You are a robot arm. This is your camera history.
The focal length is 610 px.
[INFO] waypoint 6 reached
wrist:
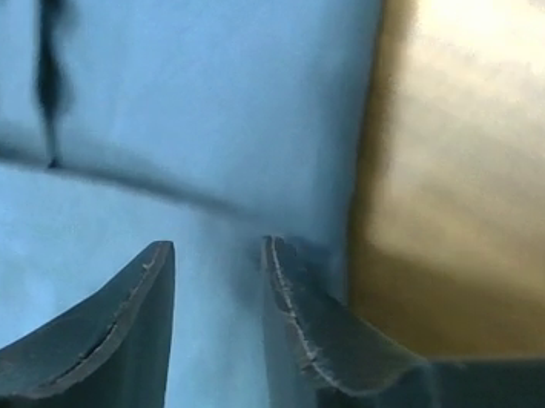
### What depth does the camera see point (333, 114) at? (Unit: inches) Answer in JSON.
{"result_in": 5.4}

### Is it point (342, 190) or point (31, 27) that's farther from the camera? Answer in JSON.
{"result": "point (31, 27)"}

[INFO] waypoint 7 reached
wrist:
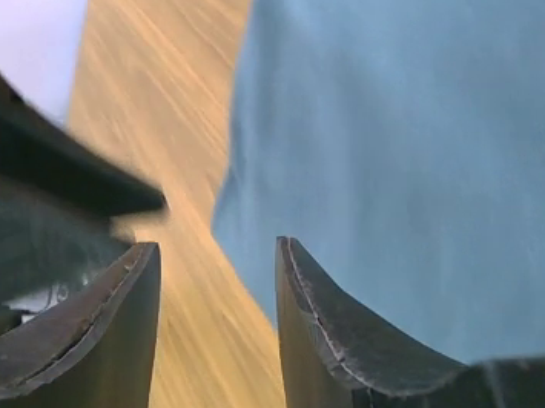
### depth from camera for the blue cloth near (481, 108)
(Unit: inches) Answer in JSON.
{"result_in": 9.2}

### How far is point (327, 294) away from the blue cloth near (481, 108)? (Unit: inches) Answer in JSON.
{"result_in": 6.2}

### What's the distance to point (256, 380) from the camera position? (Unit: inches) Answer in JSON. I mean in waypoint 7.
{"result_in": 15.0}

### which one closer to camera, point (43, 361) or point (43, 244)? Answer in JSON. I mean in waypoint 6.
{"result": "point (43, 361)"}

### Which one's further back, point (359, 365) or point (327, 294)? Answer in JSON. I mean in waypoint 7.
{"result": "point (327, 294)"}

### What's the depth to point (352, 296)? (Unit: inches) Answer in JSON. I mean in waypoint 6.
{"result_in": 5.9}

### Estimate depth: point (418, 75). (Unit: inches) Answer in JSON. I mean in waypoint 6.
{"result_in": 5.1}

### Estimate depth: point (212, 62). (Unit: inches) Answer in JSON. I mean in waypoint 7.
{"result_in": 16.8}

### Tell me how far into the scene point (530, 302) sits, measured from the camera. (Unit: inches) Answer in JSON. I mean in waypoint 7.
{"result_in": 8.4}

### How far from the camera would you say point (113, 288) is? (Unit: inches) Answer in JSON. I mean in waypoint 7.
{"result_in": 4.2}

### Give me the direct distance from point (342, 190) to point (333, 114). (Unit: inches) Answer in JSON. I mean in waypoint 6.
{"result_in": 0.7}

